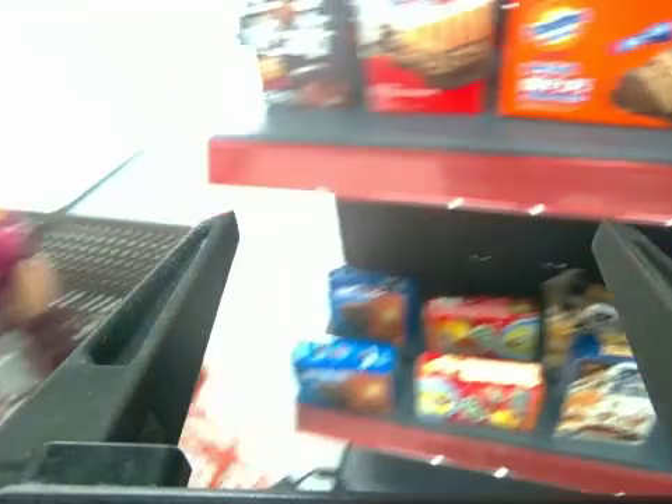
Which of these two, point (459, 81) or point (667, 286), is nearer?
point (667, 286)

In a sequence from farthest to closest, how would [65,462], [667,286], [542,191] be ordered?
[542,191], [667,286], [65,462]

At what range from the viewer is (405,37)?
351mm

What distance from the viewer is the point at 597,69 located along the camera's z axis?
0.33 m

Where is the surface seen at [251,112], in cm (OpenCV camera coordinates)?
(-7.3, -12.1, 40.9)

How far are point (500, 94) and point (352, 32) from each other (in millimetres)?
128

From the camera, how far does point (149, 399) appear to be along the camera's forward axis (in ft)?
0.27

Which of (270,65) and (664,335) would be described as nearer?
(664,335)

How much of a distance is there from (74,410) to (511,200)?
0.32 metres

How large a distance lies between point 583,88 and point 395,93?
14.7 centimetres

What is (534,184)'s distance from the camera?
12.69 inches

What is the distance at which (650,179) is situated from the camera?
0.30 metres

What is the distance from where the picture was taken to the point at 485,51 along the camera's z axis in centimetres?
34.4

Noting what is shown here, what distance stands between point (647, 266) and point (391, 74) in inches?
12.25

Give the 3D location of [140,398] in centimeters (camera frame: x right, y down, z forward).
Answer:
(-3.2, 2.4, 7.8)

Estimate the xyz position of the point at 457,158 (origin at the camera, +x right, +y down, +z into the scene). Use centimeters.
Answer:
(9.0, -6.9, 33.3)

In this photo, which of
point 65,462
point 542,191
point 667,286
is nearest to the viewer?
point 65,462

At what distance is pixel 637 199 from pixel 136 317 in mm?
335

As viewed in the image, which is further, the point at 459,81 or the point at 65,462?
the point at 459,81

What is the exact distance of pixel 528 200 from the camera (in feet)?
1.07

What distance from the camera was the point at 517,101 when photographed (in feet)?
1.18

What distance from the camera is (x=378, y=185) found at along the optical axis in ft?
1.16

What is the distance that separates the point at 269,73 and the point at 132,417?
1.223 feet
